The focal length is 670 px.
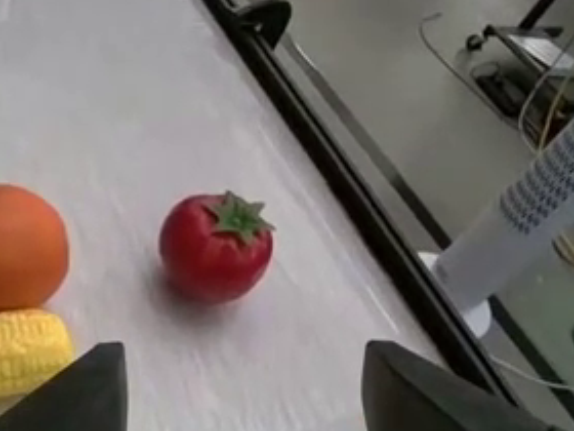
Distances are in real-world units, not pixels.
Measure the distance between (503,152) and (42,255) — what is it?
2.694 meters

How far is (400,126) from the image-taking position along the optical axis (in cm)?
261.4

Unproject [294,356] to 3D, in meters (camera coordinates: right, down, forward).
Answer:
(0.004, 0.094, 0.449)

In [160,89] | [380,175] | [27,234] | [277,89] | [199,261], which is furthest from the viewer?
[380,175]

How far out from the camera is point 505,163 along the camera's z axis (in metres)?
2.783

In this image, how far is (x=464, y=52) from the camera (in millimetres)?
3359

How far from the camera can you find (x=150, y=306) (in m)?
0.420

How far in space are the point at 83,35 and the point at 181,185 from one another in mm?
187

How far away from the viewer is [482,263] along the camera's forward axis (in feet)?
5.974

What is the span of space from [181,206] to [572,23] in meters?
3.760

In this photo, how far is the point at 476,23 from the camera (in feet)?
12.040

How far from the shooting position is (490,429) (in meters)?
0.077

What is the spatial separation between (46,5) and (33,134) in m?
0.180

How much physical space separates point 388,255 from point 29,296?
313 mm

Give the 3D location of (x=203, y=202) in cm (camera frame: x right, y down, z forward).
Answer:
(-5.2, -0.8, 41.2)

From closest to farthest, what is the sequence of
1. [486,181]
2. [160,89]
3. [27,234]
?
[27,234]
[160,89]
[486,181]

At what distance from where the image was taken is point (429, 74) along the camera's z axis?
3026mm

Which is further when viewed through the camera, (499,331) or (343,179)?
(499,331)

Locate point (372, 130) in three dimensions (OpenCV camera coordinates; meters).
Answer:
(0.296, -0.305, 2.514)

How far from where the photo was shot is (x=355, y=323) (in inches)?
19.56

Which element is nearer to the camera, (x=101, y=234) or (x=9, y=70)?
(x=101, y=234)

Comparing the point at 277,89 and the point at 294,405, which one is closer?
the point at 294,405

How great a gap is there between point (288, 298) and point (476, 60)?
10.144 feet
